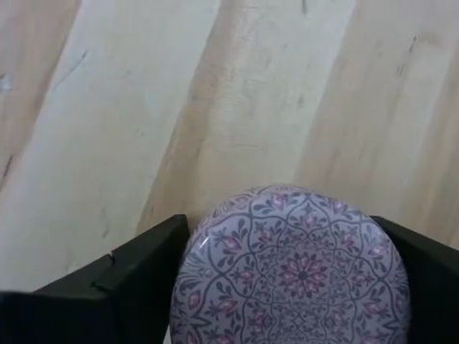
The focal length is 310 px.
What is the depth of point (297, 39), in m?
0.106
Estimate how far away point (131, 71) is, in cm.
10.0
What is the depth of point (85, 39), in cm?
9.8
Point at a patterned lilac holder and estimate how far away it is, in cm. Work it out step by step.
Position in the image: (292, 278)
Edges: (182, 264), (402, 264)
Size in the image = 402 - 182 = 220 px
Real size: about 5.4 cm
Distance from the camera = focal length * real size / size in the image = 310 * 5.4 / 220 = 7.6 cm
